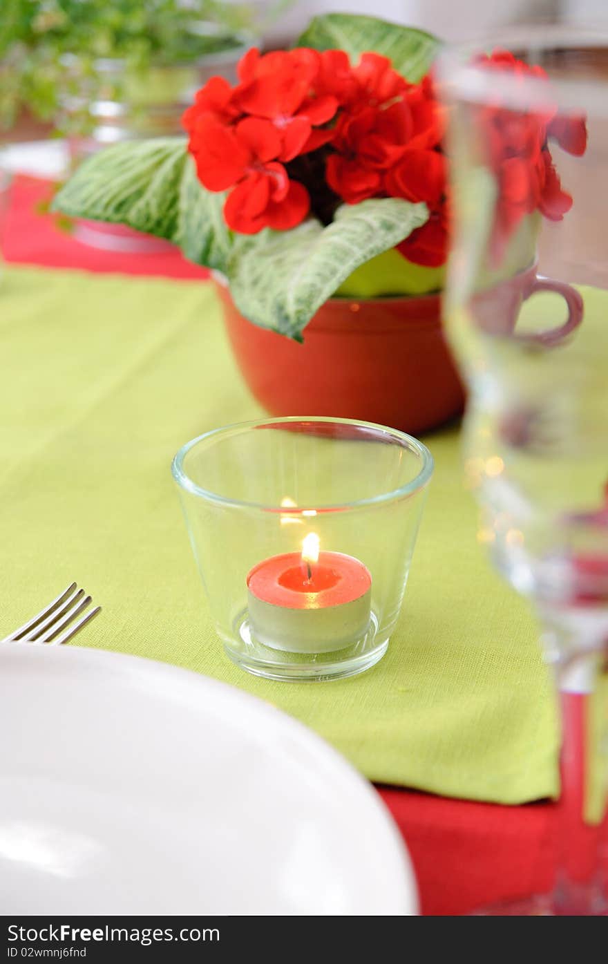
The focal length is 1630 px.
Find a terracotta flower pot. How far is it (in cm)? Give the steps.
Pixel: (354, 363)
Opposite edges: (234, 353), (456, 372)
Size in the image = sqrt((456 - 234)**2 + (372 - 353)**2) = 223 px
Physical size ~ 9.1 cm
Distance from the camera = focal length * physical size / size in the image = 1630 * 9.1 / 223 = 66.5 cm
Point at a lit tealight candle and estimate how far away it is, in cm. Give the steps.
Pixel: (309, 600)
Opposite edges: (249, 602), (370, 597)
Size in the image = sqrt((370 - 249)**2 + (602 - 597)**2) = 121 px
Physical size ~ 3.9 cm
Distance from the camera = focal length * physical size / size in the image = 1630 * 3.9 / 121 = 52.5 cm
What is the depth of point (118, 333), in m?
0.829
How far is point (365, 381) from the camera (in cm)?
66.7
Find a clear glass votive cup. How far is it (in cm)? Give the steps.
Pixel: (302, 539)
Opposite edges: (299, 419), (308, 678)
Size in the image = sqrt((308 - 299)**2 + (678 - 419)**2) = 259 px
Physical size ~ 8.3 cm
Distance from the camera = focal length * physical size / size in the image = 1630 * 8.3 / 259 = 52.2 cm
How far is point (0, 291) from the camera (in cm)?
88.2
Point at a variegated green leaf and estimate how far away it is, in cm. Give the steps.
Pixel: (312, 261)
Opposite edges: (235, 302), (424, 205)
Size in the image = sqrt((424 - 235)**2 + (302 - 205)**2) = 212 px
Physical size ~ 7.8 cm
Distance from the camera = focal length * physical size / size in the image = 1630 * 7.8 / 212 = 60.0 cm
